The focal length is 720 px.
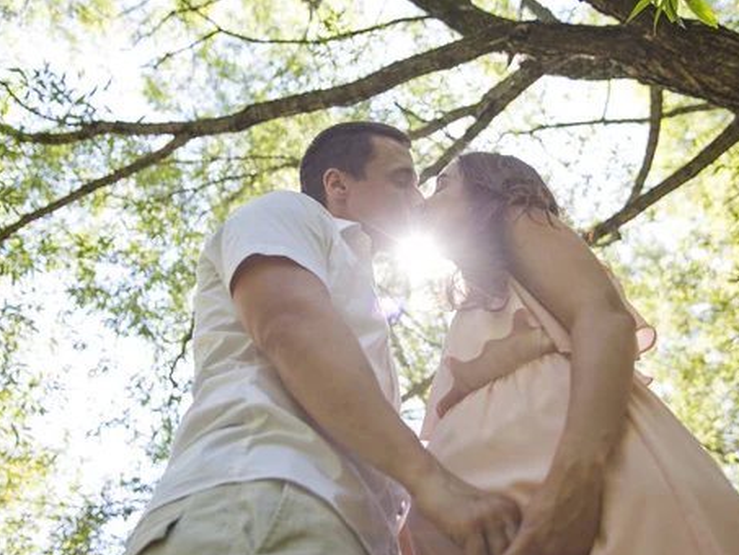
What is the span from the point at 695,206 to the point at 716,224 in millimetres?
432

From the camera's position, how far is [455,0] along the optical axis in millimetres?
4301

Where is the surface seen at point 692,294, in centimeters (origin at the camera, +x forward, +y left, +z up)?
(791, -360, -19)

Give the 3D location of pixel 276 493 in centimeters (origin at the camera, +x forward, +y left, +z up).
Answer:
(118, 15, -35)

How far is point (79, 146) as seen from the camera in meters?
5.50

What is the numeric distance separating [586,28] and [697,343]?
5.68m

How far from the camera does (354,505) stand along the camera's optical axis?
1.26m

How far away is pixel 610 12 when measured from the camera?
3.14 metres

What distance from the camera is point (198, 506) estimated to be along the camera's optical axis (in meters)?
1.19

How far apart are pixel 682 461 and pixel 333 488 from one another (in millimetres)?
653

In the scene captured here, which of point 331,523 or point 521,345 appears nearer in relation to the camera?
point 331,523

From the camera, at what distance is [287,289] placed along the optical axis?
1.38 m

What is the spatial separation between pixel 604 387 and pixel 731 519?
1.06 ft

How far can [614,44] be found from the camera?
10.6 ft

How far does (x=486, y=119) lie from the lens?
4.22 meters

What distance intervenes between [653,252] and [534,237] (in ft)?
23.6

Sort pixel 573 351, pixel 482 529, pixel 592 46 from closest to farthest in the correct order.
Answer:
pixel 482 529
pixel 573 351
pixel 592 46

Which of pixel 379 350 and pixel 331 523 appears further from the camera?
pixel 379 350

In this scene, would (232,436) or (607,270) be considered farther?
(607,270)

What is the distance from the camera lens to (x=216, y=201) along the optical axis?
6.58 meters

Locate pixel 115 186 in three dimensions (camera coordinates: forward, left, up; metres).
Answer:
(6.41, 2.21, 0.79)

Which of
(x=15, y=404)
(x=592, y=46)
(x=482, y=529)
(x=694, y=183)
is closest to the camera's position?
(x=482, y=529)

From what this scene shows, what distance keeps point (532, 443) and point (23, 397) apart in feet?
18.7
